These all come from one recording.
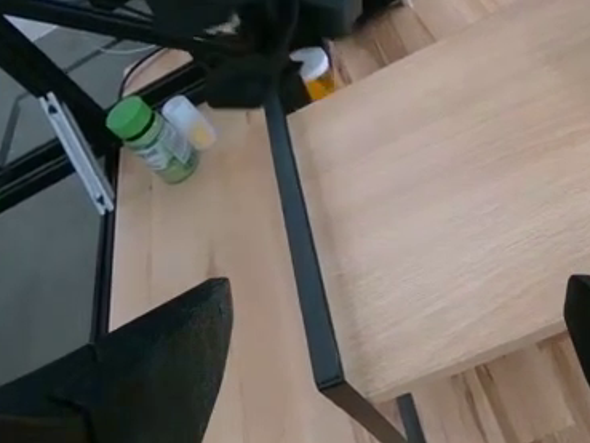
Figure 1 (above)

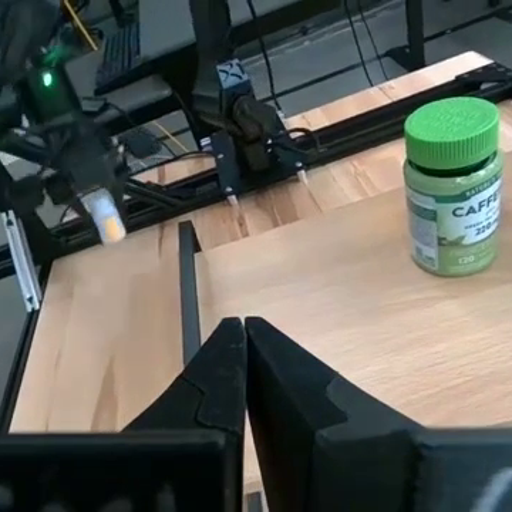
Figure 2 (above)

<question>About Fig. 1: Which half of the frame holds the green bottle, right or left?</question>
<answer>Left</answer>
